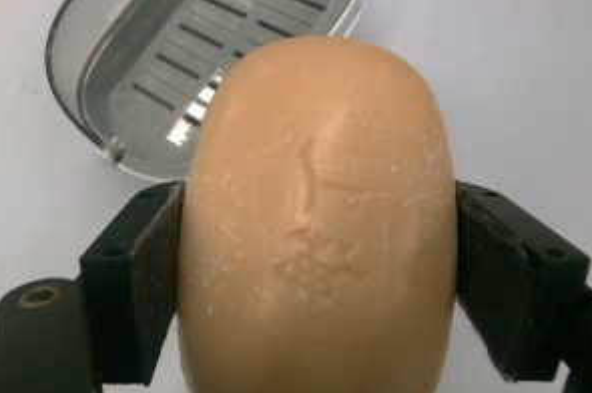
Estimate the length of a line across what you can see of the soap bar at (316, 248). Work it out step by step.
Physical size ~ 5.7 cm
Edge pixels: (181, 248), (454, 248)
Apparent size = 454 - 181 = 273 px
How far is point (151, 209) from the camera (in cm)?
8.9
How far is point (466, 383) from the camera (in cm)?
18.8
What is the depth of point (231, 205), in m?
0.085
